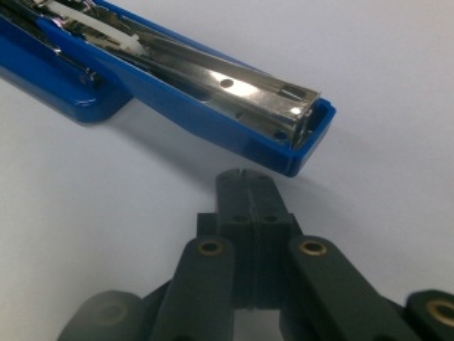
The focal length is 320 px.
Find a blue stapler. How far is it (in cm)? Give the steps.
Pixel: (85, 55)
Opposite edges: (99, 121), (142, 19)
Size in the image = √((142 − 99)² + (121 − 19)²) = 111 px
Physical size ≈ 4.4 cm
Depth = focal length × physical size ÷ size in the image = 320 × 4.4 ÷ 111 = 12.7 cm
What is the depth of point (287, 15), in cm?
17.7
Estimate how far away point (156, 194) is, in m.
0.119
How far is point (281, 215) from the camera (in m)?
0.077
